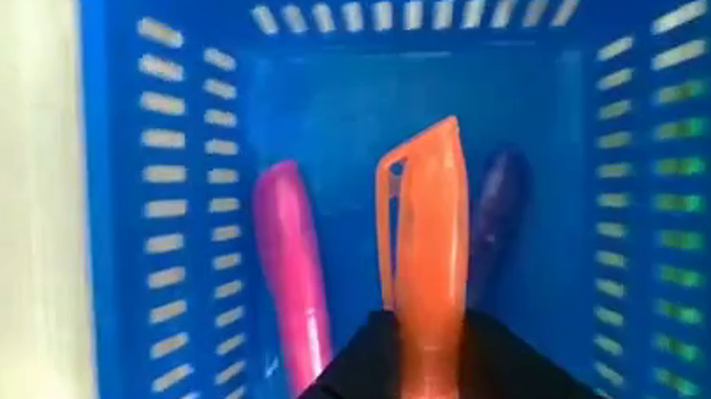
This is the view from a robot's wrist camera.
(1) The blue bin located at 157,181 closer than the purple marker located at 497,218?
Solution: yes
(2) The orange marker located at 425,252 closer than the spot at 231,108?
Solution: yes
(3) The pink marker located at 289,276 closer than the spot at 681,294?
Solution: no
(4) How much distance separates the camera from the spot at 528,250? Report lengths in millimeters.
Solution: 146 millimeters
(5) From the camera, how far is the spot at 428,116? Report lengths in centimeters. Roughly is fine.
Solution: 15 centimeters
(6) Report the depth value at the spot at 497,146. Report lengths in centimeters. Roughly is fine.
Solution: 15 centimeters
